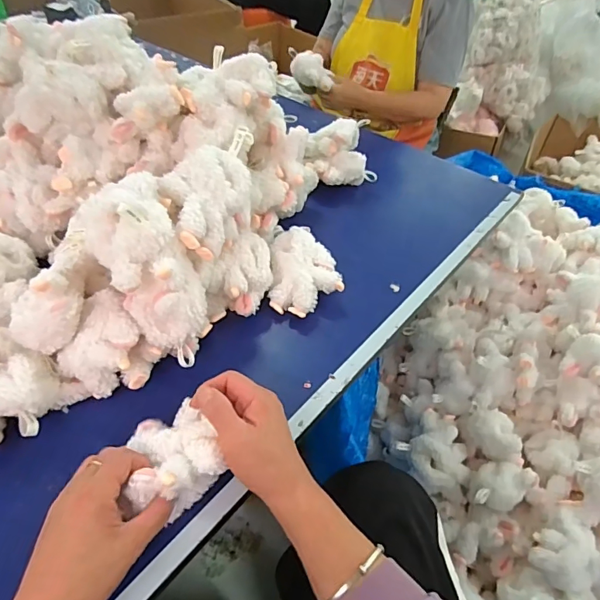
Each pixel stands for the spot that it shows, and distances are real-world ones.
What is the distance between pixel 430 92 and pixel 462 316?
579 mm

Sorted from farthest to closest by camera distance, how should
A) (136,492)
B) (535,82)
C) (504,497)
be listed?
1. (535,82)
2. (504,497)
3. (136,492)

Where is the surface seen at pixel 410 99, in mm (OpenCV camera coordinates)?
(275, -502, 1138)

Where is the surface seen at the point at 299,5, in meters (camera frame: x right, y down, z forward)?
(-0.001, -1.429, 2.210)

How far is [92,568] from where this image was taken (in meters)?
0.332

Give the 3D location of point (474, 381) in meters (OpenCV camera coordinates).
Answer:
(0.315, 0.147, 0.823)

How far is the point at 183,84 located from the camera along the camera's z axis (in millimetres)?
561

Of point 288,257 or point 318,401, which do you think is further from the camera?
point 288,257

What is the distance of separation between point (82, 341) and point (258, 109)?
1.191ft

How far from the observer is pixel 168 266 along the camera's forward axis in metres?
0.430

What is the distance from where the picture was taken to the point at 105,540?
1.123 ft

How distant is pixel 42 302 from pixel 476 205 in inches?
27.39

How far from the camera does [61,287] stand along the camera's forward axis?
45.3cm

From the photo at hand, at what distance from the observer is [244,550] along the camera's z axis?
87.8 centimetres

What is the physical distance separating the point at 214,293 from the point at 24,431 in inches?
9.19

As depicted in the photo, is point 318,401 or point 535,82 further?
point 535,82

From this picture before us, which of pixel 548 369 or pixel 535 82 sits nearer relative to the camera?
pixel 548 369

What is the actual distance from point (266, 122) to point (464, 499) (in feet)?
2.203

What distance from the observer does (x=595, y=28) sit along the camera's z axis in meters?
1.496

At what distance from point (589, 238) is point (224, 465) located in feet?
2.851

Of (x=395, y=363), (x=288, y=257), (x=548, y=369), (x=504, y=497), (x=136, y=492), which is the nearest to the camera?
(x=136, y=492)

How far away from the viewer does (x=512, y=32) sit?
1.443 metres

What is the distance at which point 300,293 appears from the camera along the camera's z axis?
1.857 ft
